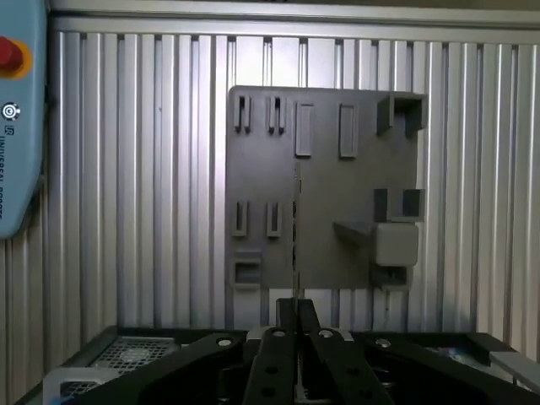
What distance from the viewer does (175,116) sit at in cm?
36.4

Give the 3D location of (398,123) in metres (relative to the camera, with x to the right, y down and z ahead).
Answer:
(0.141, -0.090, 0.360)

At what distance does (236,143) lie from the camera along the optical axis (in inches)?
13.98

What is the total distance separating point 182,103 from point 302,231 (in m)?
0.191

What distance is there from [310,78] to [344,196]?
0.441ft

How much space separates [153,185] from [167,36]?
162 mm

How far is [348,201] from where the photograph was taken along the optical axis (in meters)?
0.359

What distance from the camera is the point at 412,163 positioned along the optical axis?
1.192ft

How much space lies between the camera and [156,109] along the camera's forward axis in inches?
14.29

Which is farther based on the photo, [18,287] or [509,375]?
[18,287]

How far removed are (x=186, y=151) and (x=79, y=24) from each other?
18.0 cm

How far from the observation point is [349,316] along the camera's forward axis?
0.372m

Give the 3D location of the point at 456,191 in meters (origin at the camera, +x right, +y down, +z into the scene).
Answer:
(0.213, -0.016, 0.374)

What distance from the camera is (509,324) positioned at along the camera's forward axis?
14.84 inches

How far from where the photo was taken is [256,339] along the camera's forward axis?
110 millimetres

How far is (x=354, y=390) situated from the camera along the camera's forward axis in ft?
0.245

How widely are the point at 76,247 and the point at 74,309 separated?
0.222 feet

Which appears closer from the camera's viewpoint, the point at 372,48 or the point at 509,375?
the point at 509,375

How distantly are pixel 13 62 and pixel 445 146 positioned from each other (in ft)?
1.495

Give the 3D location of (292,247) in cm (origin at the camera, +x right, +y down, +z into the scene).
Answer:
(2.5, 4.5, 36.2)
